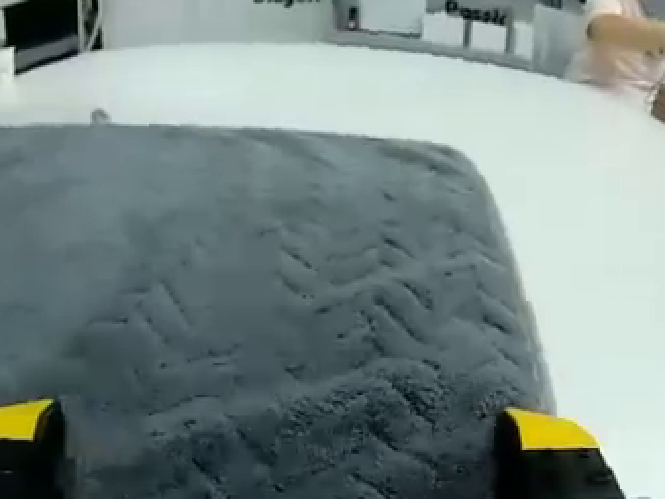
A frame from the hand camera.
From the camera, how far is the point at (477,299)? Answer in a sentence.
The z-distance from the camera to the point at (477,299) is 18.2 centimetres.
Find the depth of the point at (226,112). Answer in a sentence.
The image puts the point at (226,112) at a depth of 41.4 centimetres.
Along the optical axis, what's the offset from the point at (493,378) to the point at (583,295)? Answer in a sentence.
The distance from the camera to the point at (583,295) exceeds that to the point at (493,378) by 5.3 centimetres.
